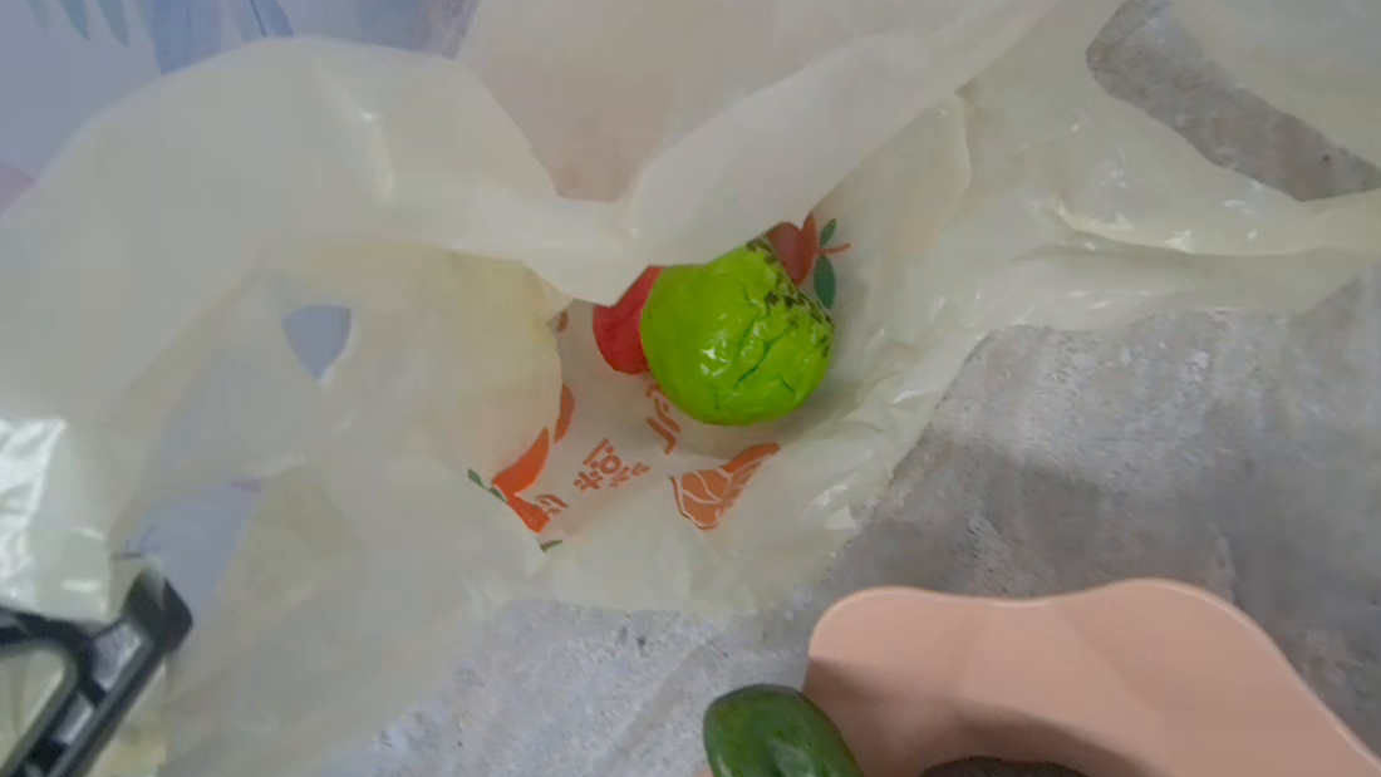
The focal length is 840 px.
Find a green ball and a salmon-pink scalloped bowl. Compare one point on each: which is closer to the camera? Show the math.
Green ball: pixel (738, 337), depth ~ 30.4 cm
Salmon-pink scalloped bowl: pixel (1133, 682), depth ~ 24.7 cm
Depths: 24.7 < 30.4
Closer to the camera: salmon-pink scalloped bowl
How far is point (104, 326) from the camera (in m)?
0.140
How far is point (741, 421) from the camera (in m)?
0.328
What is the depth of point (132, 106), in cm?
14.4
